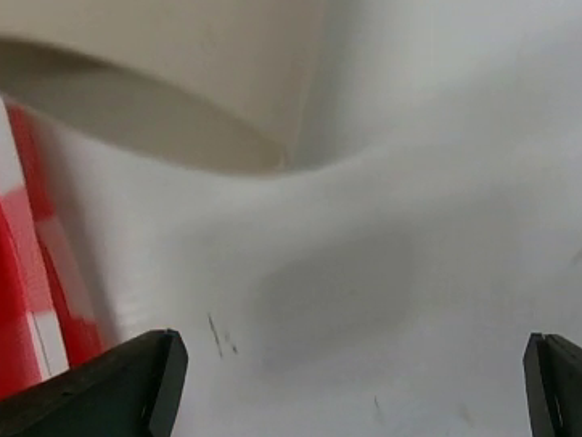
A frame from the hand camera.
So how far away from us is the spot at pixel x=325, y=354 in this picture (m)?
0.194 m
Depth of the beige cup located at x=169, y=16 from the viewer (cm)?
12.6 cm
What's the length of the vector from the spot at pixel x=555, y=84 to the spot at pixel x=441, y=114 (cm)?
4.1 cm
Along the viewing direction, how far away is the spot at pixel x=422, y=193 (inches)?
7.8 in
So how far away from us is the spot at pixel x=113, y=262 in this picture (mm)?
193 mm
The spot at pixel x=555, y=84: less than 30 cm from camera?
Yes
